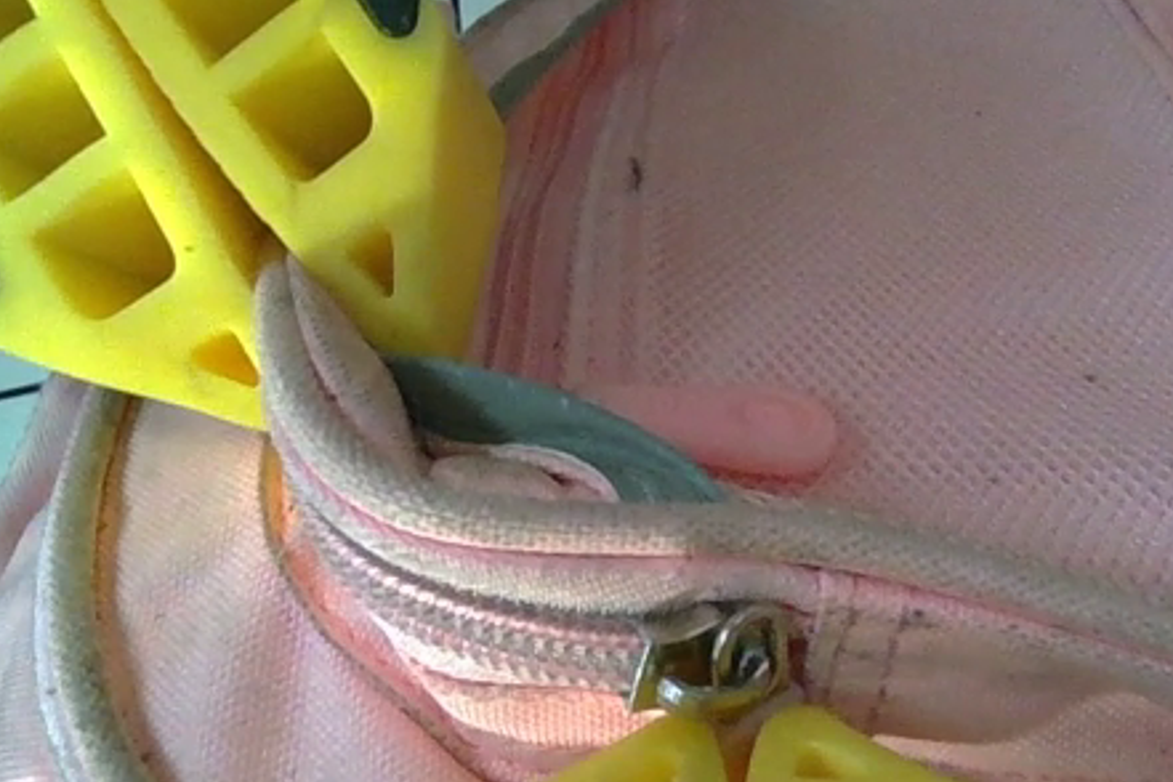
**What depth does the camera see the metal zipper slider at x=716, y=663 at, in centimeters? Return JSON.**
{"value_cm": 8.6}

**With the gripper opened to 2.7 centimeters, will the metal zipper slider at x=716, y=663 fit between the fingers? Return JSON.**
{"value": true}

